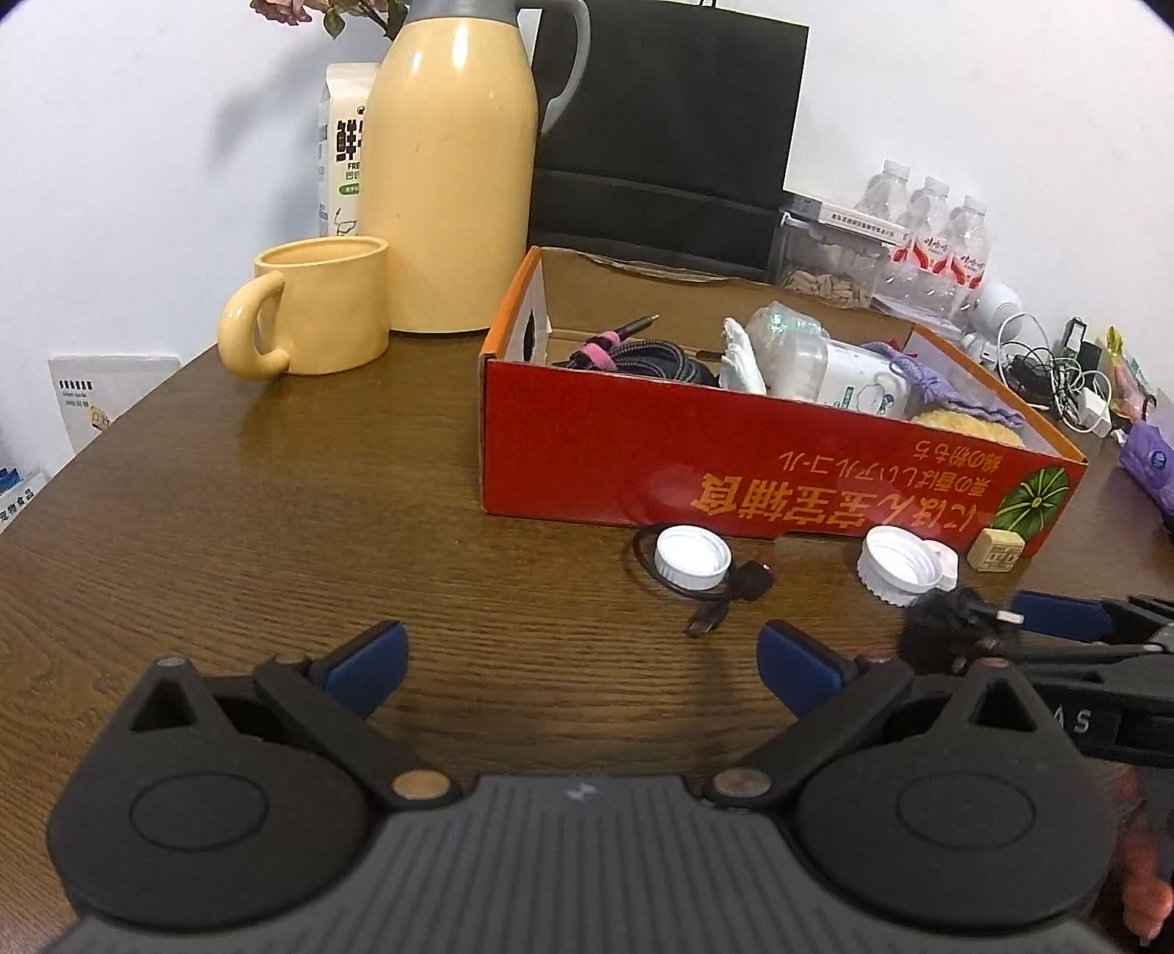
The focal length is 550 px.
front-most of the small white cap at pixel 690,558, the yellow mug:
The small white cap.
the small white cap at pixel 690,558 grip opening:
3.0 cm.
spatial distance the small white cap at pixel 690,558 to the yellow mug at pixel 312,312:
26.6 cm.
